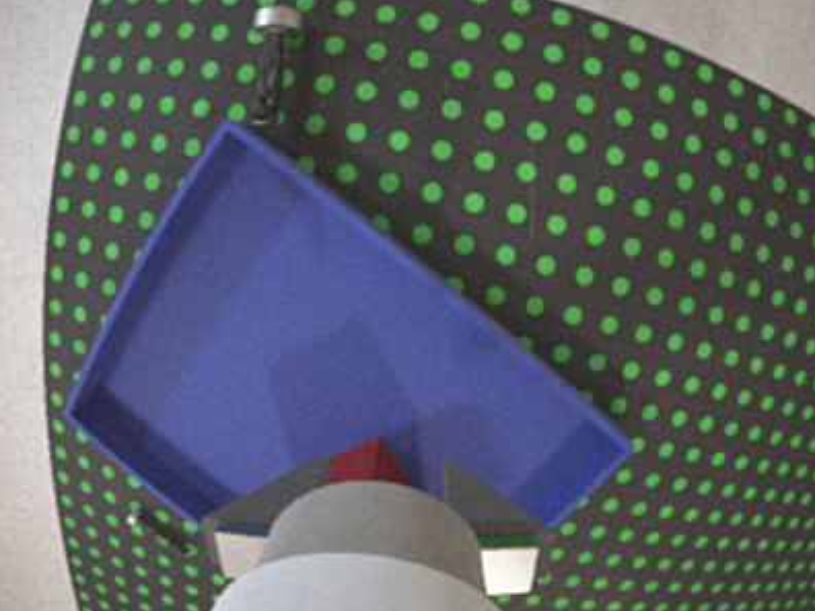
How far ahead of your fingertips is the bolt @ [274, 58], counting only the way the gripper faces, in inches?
1.8 in
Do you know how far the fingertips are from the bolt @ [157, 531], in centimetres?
18.1 cm
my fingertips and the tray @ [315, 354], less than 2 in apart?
No
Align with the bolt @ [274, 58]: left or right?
Left
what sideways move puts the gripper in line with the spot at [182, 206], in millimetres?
92 mm left
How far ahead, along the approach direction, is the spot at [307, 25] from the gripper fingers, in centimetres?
6.3 cm
